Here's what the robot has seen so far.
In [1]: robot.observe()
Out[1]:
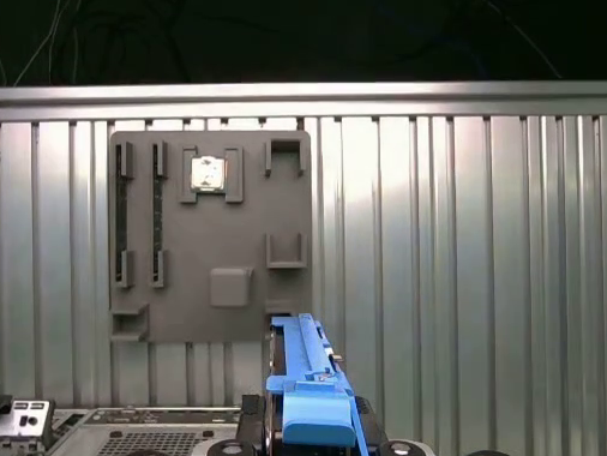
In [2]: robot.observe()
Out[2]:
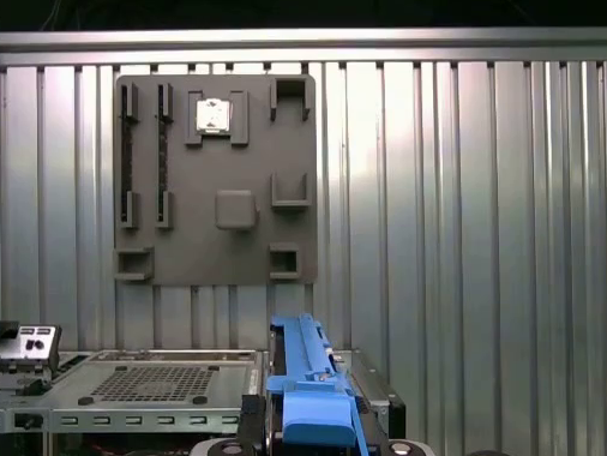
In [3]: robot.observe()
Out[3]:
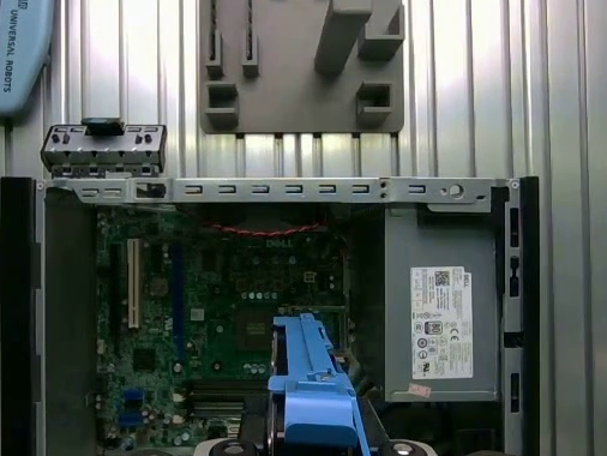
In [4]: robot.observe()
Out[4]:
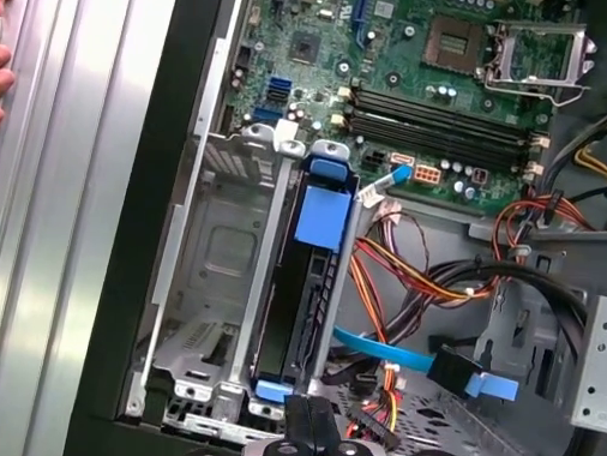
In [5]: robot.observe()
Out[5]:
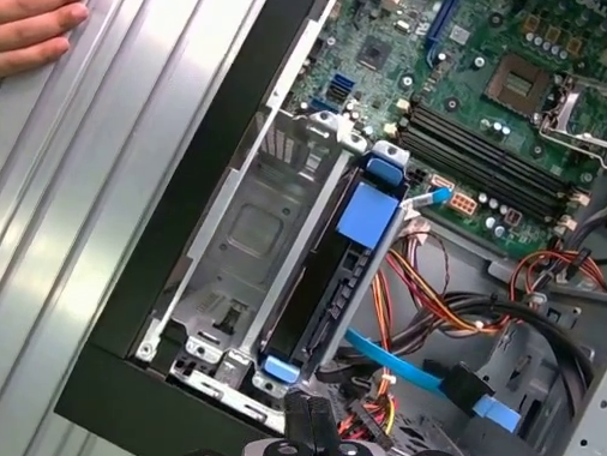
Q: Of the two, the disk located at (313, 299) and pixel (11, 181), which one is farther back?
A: pixel (11, 181)
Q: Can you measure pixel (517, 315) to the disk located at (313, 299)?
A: 6.7 inches
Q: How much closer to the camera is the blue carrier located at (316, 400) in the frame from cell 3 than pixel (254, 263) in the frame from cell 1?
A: 14.5 inches
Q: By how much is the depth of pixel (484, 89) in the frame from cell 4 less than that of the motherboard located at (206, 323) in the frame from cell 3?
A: 3.4 inches
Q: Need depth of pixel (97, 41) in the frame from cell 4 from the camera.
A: 14.8 inches
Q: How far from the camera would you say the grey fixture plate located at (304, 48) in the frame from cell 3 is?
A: 19.1 inches
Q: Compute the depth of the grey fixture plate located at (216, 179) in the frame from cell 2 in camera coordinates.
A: 19.2 inches
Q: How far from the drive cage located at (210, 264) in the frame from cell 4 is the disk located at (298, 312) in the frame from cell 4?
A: 6.5 inches
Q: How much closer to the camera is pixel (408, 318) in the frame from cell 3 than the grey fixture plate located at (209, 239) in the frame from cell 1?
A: 6.0 inches
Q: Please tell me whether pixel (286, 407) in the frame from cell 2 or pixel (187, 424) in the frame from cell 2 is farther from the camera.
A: pixel (187, 424) in the frame from cell 2
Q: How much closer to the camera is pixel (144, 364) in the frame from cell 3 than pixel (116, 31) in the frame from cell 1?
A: 34.1 inches
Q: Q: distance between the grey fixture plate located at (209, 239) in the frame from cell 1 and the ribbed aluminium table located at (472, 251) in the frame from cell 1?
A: 11.0 inches
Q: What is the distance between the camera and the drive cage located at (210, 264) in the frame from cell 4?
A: 14.7 inches
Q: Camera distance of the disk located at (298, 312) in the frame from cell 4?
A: 8.9 inches
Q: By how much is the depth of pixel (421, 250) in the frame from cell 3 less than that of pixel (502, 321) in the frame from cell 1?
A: 7.1 inches
